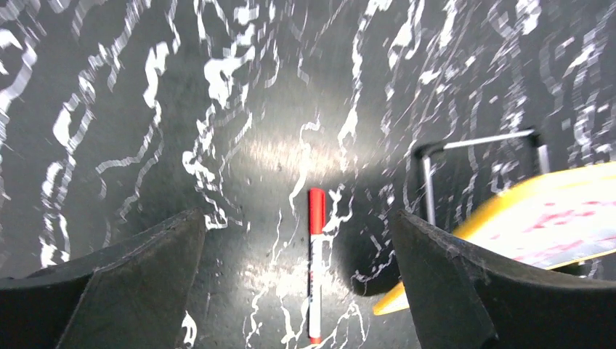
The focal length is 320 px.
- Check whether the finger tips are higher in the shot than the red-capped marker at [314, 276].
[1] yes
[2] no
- 1
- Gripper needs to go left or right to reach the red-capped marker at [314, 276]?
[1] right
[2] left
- 1
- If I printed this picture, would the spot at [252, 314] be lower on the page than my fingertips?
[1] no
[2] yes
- 2
